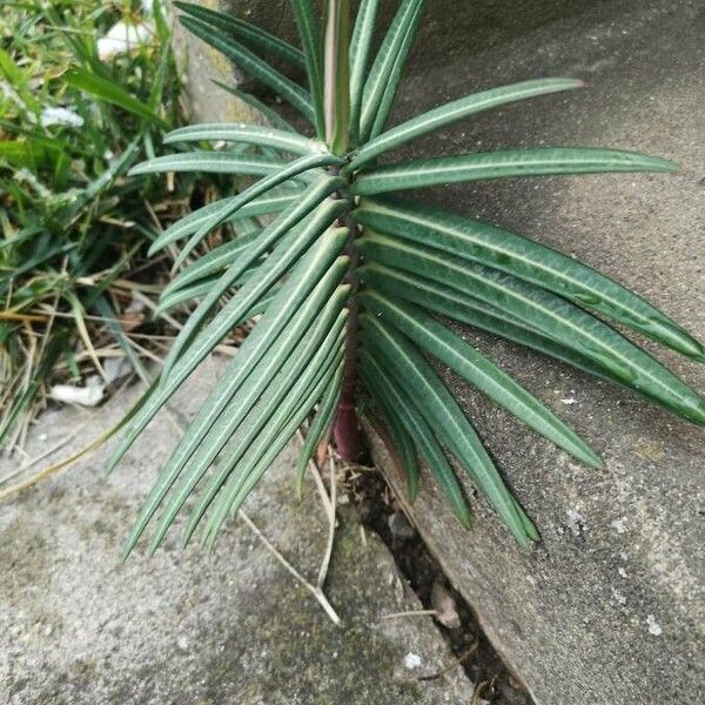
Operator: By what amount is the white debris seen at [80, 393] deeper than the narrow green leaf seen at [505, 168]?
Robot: 158 mm
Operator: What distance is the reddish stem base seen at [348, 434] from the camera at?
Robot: 396 mm
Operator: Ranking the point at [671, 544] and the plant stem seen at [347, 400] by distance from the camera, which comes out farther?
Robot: the plant stem seen at [347, 400]
